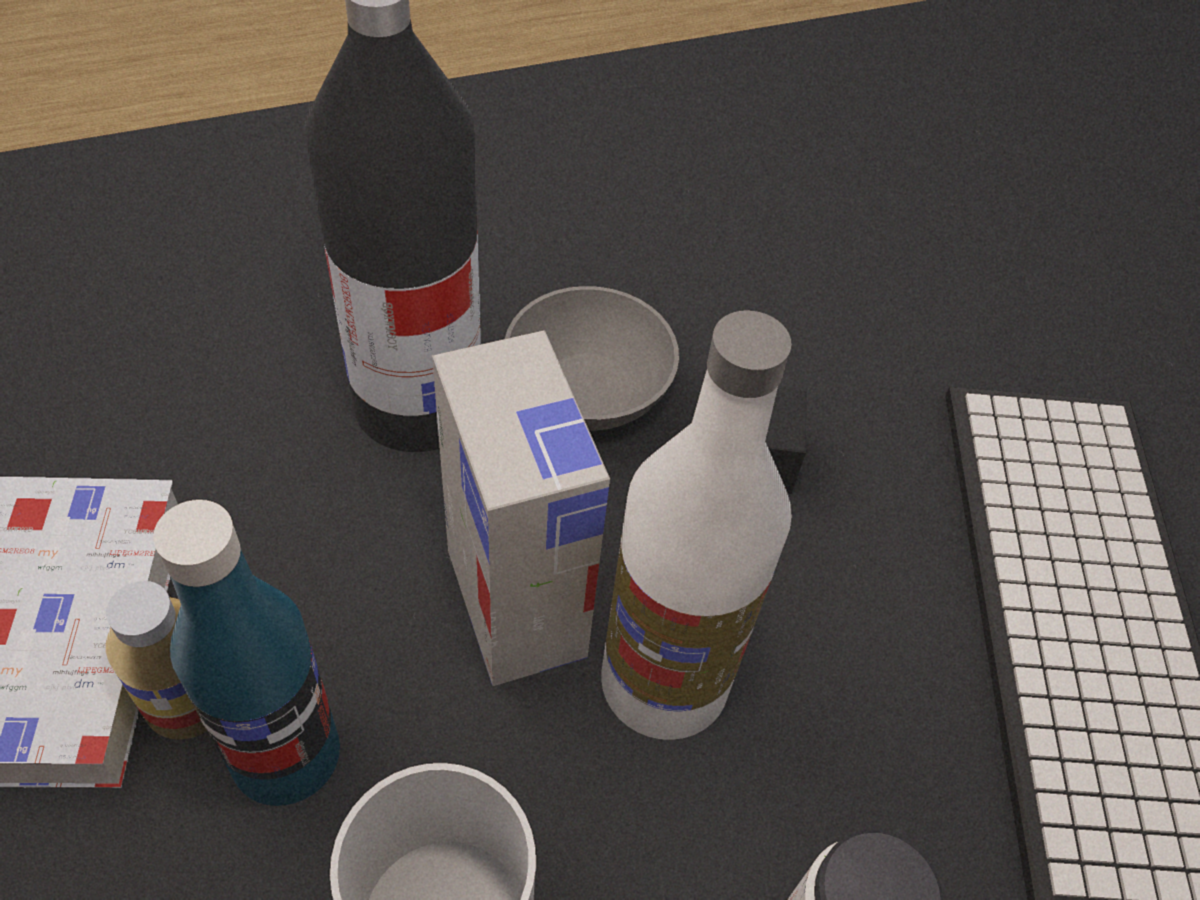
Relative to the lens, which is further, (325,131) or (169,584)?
(169,584)

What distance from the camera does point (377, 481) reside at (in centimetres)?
74.9

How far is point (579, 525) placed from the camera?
1.826ft

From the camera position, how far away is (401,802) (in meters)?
0.55

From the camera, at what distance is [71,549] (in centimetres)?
66.5

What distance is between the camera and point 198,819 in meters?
0.61

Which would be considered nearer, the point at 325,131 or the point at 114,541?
the point at 325,131

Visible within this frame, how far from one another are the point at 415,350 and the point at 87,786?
0.30m

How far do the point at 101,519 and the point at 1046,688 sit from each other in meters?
0.57

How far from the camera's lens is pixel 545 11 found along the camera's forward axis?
2.20 meters

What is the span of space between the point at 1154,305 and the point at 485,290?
1.698 feet

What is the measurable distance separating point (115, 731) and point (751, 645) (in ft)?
1.19

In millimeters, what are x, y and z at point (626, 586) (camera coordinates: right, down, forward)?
(13, 66, 559)

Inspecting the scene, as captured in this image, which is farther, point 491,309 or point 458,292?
point 491,309

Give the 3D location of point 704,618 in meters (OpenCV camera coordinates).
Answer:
(0.049, 0.079, 0.538)

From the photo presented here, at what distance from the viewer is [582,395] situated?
79.7 centimetres

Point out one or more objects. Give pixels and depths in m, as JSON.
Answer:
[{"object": "keyboard", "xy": [1083, 644], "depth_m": 0.692}, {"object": "bottle", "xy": [395, 219], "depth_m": 0.598}]

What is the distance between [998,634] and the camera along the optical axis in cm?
69.5
